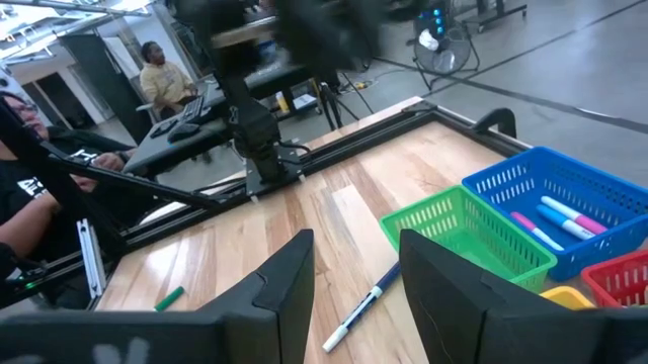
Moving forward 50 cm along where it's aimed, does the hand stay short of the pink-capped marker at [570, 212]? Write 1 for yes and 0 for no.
0
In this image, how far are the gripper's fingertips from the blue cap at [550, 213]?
about 36.6 cm
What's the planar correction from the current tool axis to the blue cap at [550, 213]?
right by 24.9 cm, then down by 11.0 cm
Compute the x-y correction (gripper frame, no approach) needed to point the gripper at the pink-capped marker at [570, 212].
right by 26.2 cm, then down by 10.2 cm
